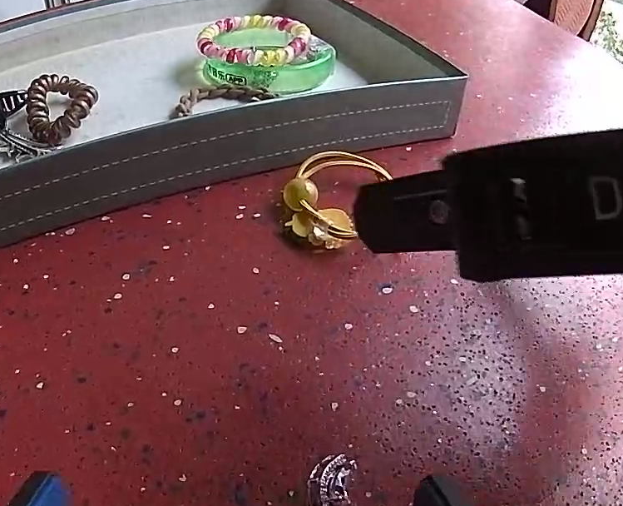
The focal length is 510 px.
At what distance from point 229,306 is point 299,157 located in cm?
8.7

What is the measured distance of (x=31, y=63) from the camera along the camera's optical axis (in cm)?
31.2

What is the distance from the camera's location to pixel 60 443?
12.8cm

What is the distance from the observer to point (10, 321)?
15.7cm

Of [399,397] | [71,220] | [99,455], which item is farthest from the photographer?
[71,220]

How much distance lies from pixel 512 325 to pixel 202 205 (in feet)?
0.427

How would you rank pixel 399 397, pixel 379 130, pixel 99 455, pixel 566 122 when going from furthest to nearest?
pixel 566 122 > pixel 379 130 > pixel 399 397 > pixel 99 455

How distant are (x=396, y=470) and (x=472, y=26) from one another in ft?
1.379

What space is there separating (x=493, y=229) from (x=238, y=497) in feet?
0.316

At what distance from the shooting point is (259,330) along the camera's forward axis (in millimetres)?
165

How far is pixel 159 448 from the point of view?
0.131 metres

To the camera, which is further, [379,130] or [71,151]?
[379,130]

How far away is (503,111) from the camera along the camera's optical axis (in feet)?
0.988

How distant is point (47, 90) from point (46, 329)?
0.158m

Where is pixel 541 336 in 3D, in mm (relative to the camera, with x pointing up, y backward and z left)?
(-27, -175, -86)

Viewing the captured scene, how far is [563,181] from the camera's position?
0.070 m

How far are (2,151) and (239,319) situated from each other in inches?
6.31

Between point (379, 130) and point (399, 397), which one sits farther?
point (379, 130)

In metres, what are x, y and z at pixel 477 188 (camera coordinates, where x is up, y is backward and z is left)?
(0.010, -0.074, -0.025)

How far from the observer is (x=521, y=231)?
0.236 ft

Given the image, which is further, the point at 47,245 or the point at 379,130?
the point at 379,130

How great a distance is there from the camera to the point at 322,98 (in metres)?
0.212

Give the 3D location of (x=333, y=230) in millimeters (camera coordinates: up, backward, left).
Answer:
(8, -188, -8)
